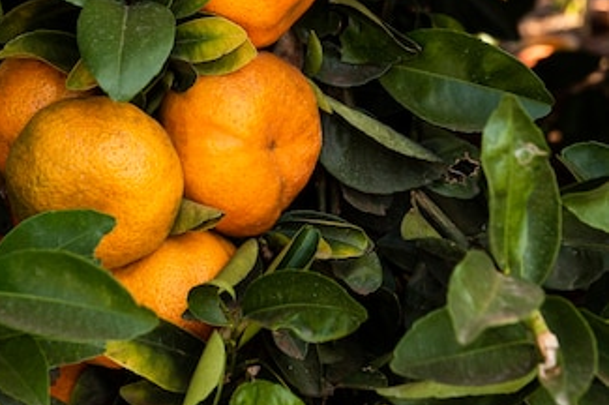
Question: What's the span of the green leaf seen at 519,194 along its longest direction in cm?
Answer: around 6.2 cm

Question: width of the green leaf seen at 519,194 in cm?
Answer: around 2.3 cm

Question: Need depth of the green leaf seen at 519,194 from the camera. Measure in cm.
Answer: around 67.0 cm

